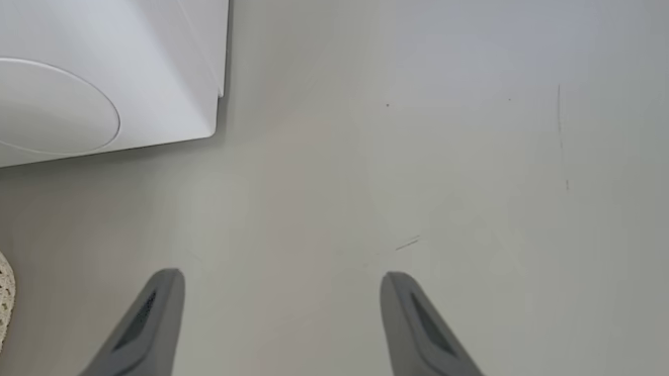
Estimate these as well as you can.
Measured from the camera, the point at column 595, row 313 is 29.2 cm away.
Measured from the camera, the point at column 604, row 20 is 37.6 cm away.
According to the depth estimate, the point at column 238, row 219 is 34.5 cm from the camera.
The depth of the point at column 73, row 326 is 32.5 cm.
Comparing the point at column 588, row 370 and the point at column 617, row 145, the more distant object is the point at column 617, row 145.
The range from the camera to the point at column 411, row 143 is 35.4 cm.
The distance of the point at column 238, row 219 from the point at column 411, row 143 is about 13.1 cm.
